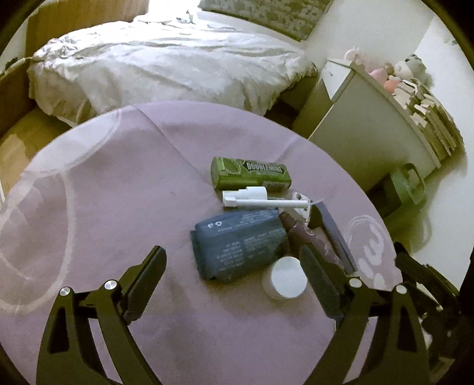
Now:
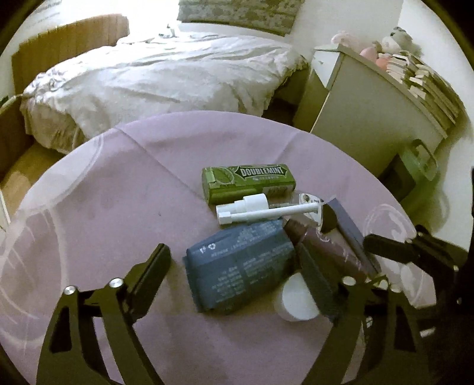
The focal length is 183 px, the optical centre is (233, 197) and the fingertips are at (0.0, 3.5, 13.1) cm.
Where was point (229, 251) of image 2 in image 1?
[233, 228]
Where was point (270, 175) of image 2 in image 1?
[271, 172]
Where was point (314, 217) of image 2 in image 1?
[303, 214]
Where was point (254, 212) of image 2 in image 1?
[255, 200]
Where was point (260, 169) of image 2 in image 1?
[263, 166]
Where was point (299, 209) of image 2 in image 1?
[292, 204]
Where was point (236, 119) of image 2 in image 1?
[243, 117]
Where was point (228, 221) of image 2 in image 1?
[233, 204]
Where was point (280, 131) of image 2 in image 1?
[281, 133]
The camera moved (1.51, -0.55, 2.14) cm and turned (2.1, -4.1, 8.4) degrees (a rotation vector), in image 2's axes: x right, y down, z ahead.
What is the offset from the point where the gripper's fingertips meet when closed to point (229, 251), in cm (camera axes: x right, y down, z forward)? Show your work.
Match in image 1: (233, 228)
Lens distortion: small
Corrected for the turn = (233, 228) rotated by (-2.1, 4.1, -8.4) degrees = (251, 234)
Shift in x = 251 - 229 = 22 px
Pixels from centre = 251 - 233 = 18 px
Depth = (focal length · move right - pixels from centre · move ahead) / shift = (183 · 1.51 - 18 · 2.14) / 22 = (276.33 - 38.52) / 22 = 237.81 / 22 = 10.8 cm
Right of the camera = (x - centre x) · depth / focal length = (229 - 233) · 10.8 / 183 = -0.2 cm
Down from the camera = (y - centre y) · depth / focal length = (251 - 197) · 10.8 / 183 = 3.2 cm
Offset = (right, down, depth) - fingertips = (-0.2, 3.2, 10.8) - (0.0, 3.5, 13.1) = (-0.2, -0.3, -2.3) cm
Between the fingers? yes
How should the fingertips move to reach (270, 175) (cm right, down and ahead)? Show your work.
Match in image 1: (271, 172)
Lens distortion: small
Corrected for the turn = (271, 172) rotated by (-2.1, 4.1, -8.4) degrees = (281, 172)
Shift in x = 281 - 270 = 11 px
Pixels from centre = 281 - 233 = 48 px
Depth = (focal length · move right - pixels from centre · move ahead) / shift = (183 · 1.51 - 48 · 2.14) / 11 = (276.33 - 102.72) / 11 = 173.61 / 11 = 15.8 cm
Right of the camera = (x - centre x) · depth / focal length = (270 - 233) · 15.8 / 183 = 3.2 cm
Down from the camera = (y - centre y) · depth / focal length = (175 - 197) · 15.8 / 183 = -1.9 cm
Offset = (right, down, depth) - fingertips = (3.2, -1.9, 15.8) - (0.0, 3.5, 13.1) = (3.2, -5.4, 2.7) cm
Between the fingers? no
